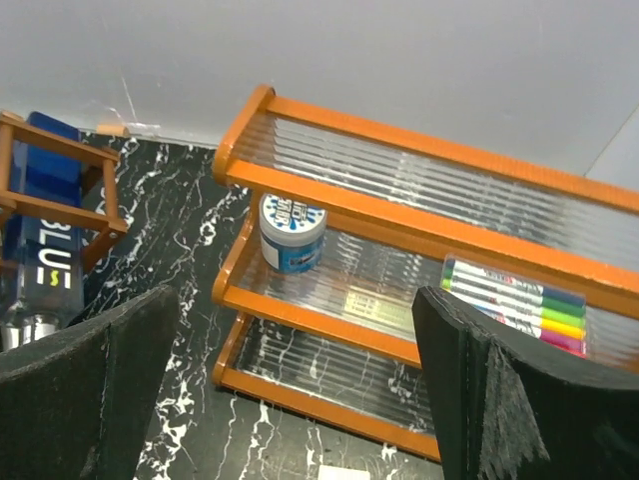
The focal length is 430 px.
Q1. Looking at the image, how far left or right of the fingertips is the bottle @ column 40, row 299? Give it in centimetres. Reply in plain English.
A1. The lateral shift required before the jaws line up with the bottle @ column 40, row 299 is 25.1 centimetres left.

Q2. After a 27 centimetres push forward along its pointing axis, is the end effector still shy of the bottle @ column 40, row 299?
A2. No.

